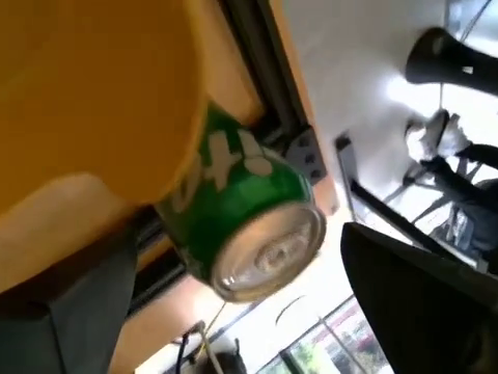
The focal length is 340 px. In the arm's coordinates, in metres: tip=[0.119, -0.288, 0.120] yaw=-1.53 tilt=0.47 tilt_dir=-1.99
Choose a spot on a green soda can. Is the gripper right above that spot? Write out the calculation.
Green soda can: pixel (243, 218)
Where the gripper would land: (211, 209)
Gap right in the image ~ 0.008 m
Gap up in the image ~ 0.000 m
Image right, in the arm's axes = (cos(yaw), sin(yaw)) = (cos(-1.53), sin(-1.53)) = (0.041, -0.999)
Image up, in the arm's axes = (-sin(yaw), cos(yaw)) = (0.999, 0.041)
Move = gap right * image right + gap up * image up = 0.008 * (0.041, -0.999) + 0.000 * (0.999, 0.041) = (0.000, -0.008) m
Target = tip + move = (0.119, -0.288) + (0.000, -0.008) = (0.119, -0.296) m
Length of the move = sqrt(0.000**2 + (-0.008)**2) = 0.008 m
Lined up (within 0.02 m)? 0.008 < 0.02, so yes
